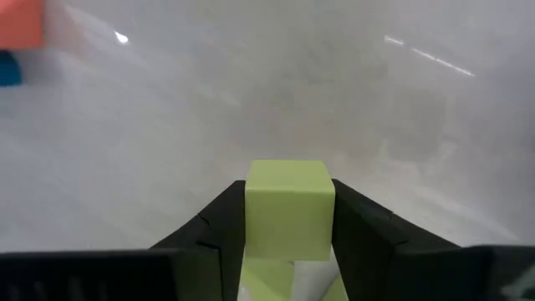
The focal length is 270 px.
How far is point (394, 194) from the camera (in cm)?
15.0
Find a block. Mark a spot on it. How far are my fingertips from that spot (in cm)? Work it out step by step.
Where the fingertips would meet: at (292, 196), depth ~ 10.9 cm
Block: at (288, 185), depth ~ 9.2 cm
Forward = object depth - fingertip depth = 9.2 - 10.9 = -1.7 cm
Right of the fingertips ~ -0.3 cm
Down from the fingertips ~ -0.7 cm
Straight-line distance = sqrt(forward**2 + right**2 + down**2) = sqrt((-1.7)**2 + (-0.3)**2 + (-0.7)**2) = 1.9 cm
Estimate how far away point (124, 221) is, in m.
0.201
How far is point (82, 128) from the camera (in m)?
0.184
